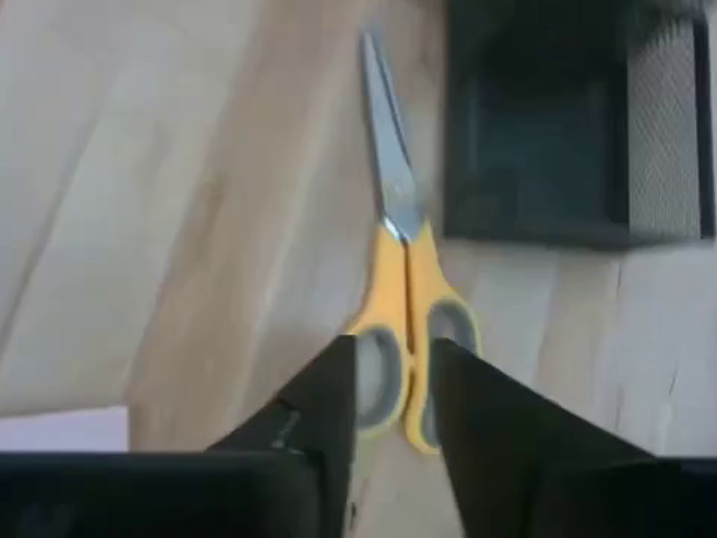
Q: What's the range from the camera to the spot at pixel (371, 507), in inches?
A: 8.3 in
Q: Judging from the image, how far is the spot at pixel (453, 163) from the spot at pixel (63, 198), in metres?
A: 0.168 m
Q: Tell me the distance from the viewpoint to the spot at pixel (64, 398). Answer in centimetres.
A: 17.8 cm
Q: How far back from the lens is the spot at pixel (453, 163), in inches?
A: 9.2 in
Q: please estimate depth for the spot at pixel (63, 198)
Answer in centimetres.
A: 18.4 cm
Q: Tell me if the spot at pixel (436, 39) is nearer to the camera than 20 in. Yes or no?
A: yes
